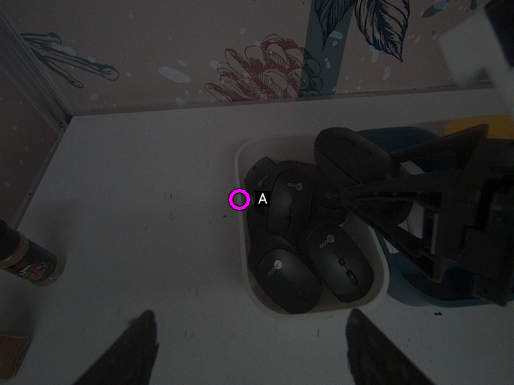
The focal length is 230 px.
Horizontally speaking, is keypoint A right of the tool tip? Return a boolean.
false
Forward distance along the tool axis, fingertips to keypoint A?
20.7 cm
